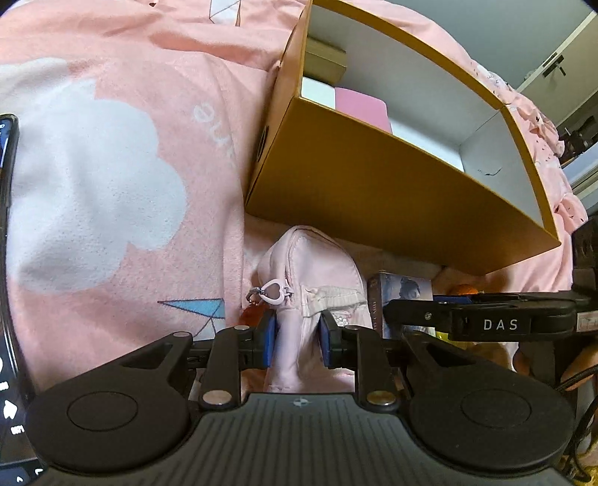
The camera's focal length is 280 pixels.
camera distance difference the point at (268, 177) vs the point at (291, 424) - 112 mm
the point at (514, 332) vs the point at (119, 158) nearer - The point at (119, 158)
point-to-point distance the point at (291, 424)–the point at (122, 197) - 97 mm
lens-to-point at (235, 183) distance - 163 mm
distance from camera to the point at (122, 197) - 91 mm
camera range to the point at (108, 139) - 91 mm
